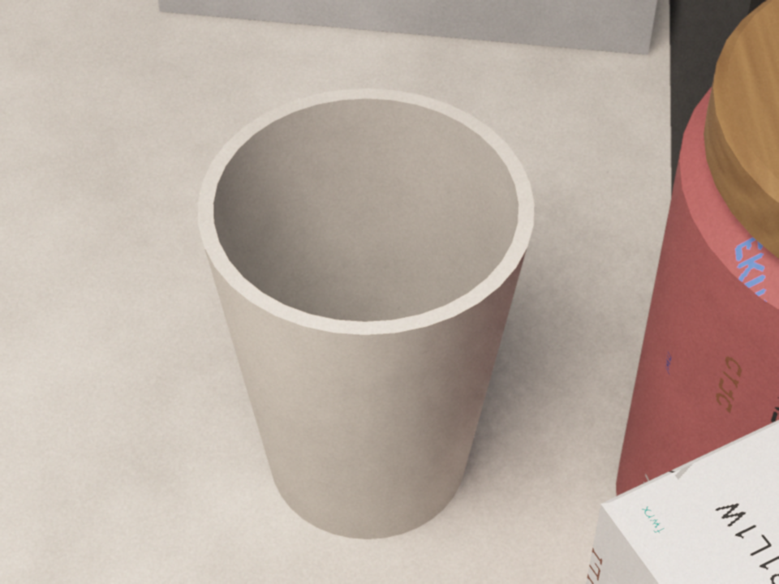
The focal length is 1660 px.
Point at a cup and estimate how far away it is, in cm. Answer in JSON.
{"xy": [366, 251], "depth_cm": 37.1}
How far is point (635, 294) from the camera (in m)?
0.421
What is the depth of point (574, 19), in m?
0.472
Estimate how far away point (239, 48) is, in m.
0.480
